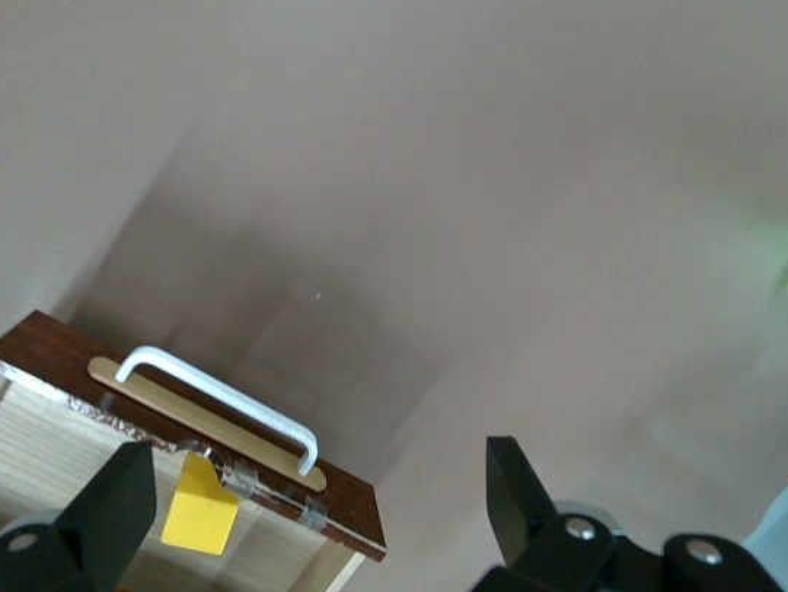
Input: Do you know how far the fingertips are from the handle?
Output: Approx. 0.281 metres.
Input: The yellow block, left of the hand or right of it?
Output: Left.
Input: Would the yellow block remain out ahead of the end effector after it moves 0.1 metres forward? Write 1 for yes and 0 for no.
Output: 1
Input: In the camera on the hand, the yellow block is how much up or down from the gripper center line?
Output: Down 0.169 metres.
